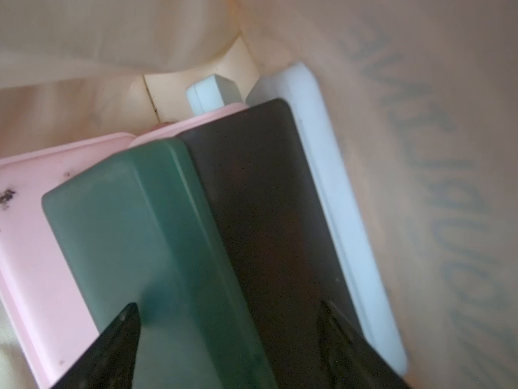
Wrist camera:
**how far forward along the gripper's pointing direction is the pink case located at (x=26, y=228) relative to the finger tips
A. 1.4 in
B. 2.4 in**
A.

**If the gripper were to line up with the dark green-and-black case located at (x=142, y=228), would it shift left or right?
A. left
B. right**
A.

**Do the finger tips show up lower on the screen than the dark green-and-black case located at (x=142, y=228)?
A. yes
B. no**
A.

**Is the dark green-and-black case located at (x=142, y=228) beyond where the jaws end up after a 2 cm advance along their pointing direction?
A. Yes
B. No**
B.

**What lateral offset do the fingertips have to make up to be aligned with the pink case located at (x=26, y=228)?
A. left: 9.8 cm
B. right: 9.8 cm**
A.

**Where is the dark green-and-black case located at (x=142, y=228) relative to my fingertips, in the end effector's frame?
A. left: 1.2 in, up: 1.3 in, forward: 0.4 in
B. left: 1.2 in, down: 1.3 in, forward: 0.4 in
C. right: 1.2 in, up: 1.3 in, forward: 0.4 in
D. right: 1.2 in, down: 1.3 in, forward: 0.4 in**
A.

